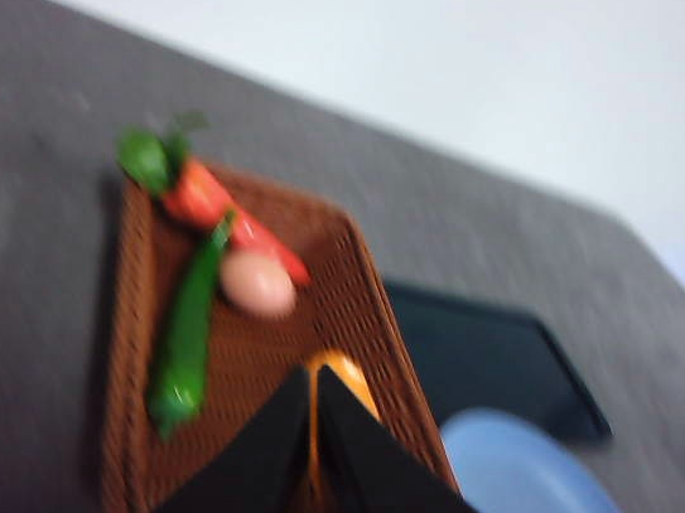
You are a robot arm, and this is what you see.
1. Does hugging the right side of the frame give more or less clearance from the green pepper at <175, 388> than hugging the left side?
more
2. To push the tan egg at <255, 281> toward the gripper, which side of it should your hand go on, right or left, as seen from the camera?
left
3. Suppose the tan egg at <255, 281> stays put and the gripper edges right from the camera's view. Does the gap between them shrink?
no
